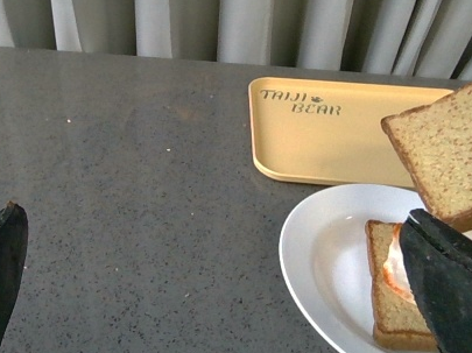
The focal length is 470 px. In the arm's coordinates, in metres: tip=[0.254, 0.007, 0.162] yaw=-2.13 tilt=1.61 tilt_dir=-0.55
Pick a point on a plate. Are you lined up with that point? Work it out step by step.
Plate: at (321, 267)
Spot straight below the gripper: below the image
Error right in the image ≈ 0.123 m
Error up in the image ≈ 0.202 m
Image right, in the arm's axes = (cos(yaw), sin(yaw)) = (cos(-2.13), sin(-2.13)) = (-0.531, -0.848)
Image up, in the arm's axes = (-sin(yaw), cos(yaw)) = (0.848, -0.531)
Move = error right × image right + error up × image up = 0.123 × (-0.531, -0.848) + 0.202 × (0.848, -0.531) = (0.106, -0.212) m
New position = tip + move = (0.254, 0.007) + (0.106, -0.212) = (0.360, -0.205) m
Distance to move = √(0.106² + (-0.212)²) = 0.237 m
Lined up (within 0.02 m)? 0.237 ≥ 0.02, so no
